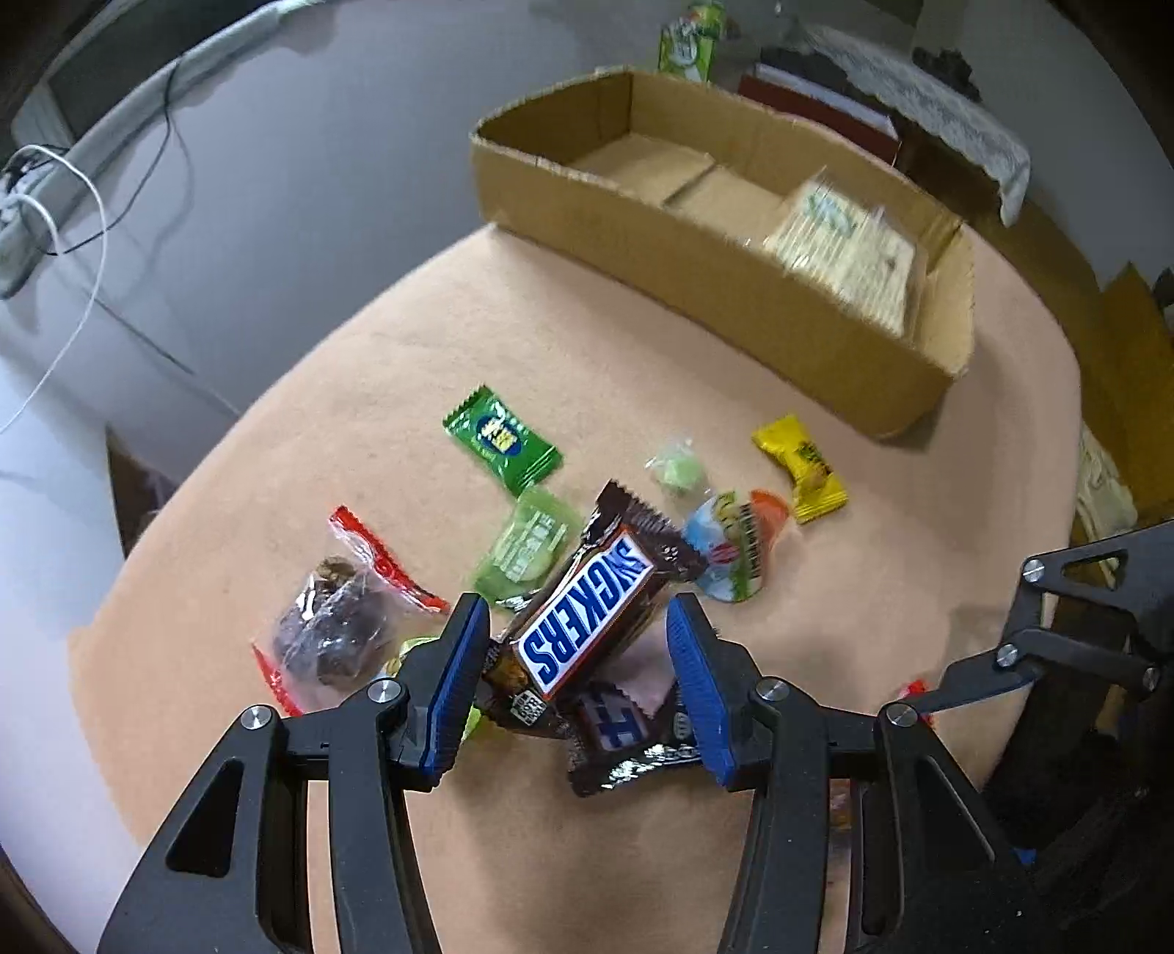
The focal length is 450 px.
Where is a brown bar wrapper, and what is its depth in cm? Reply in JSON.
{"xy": [593, 607], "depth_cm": 12.3}
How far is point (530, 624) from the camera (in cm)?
12.1
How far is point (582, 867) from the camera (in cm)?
12.3
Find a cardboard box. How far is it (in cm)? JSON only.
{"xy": [658, 180], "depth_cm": 24.0}
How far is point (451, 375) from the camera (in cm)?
19.4
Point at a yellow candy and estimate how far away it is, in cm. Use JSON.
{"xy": [784, 439], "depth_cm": 17.8}
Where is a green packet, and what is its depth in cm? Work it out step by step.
Location: (483, 422)
Opposite edges: (483, 461), (520, 422)
Apparent span = sqrt((520 - 483)^2 + (461 - 422)^2) = 54 px
Actual span: about 2.2 cm
Depth = focal length * actual span / apparent span = 450 * 2.2 / 54 = 18.3 cm
